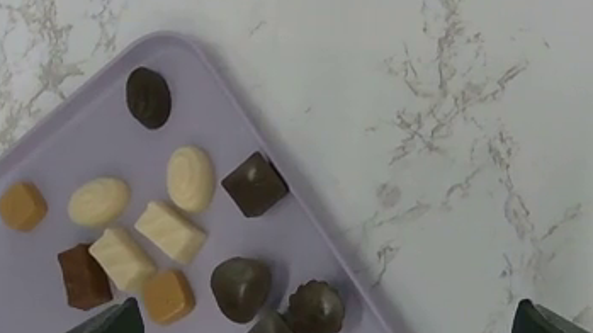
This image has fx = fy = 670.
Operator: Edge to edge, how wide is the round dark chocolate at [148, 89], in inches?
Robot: 1.1
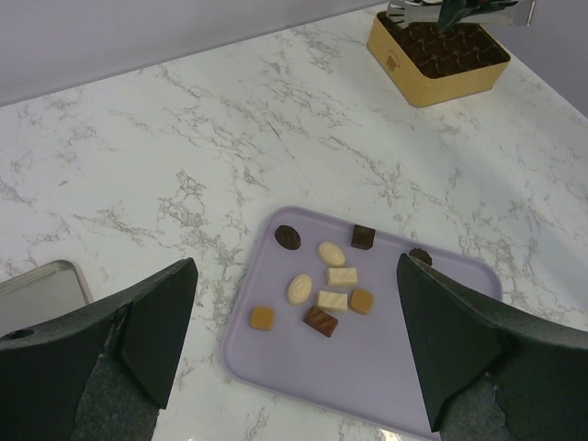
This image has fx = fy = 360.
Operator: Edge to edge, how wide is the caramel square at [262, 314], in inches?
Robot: 1.0
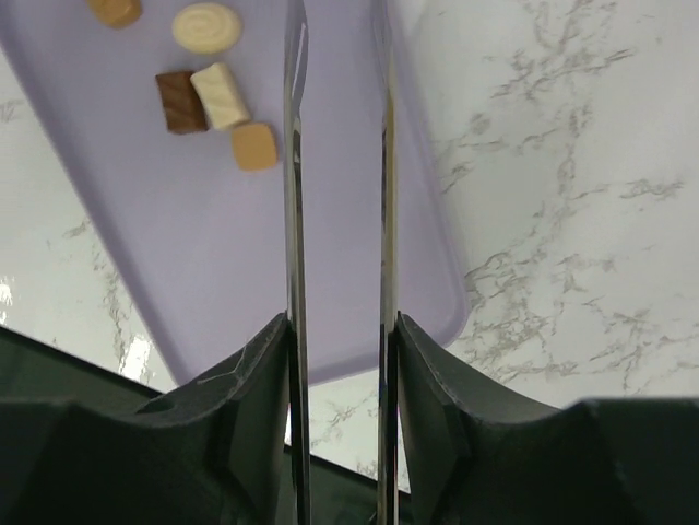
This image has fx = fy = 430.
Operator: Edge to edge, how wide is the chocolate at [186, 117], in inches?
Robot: 0.9
